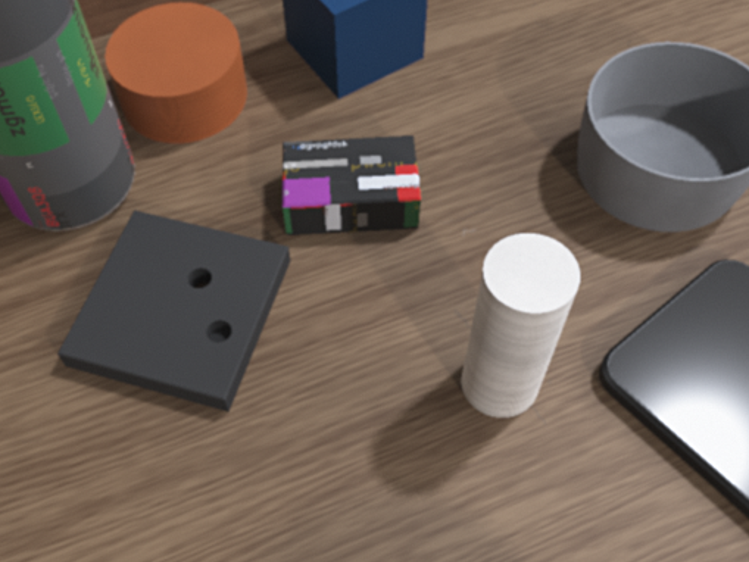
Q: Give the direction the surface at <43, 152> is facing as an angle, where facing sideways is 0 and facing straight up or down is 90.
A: Roughly 0°.
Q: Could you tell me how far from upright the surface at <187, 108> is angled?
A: Roughly 0°.
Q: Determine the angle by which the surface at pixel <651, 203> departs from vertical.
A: Roughly 5°.
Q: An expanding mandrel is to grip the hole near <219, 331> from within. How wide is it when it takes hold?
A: Roughly 0.4 inches.
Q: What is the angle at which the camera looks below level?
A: Roughly 57°.
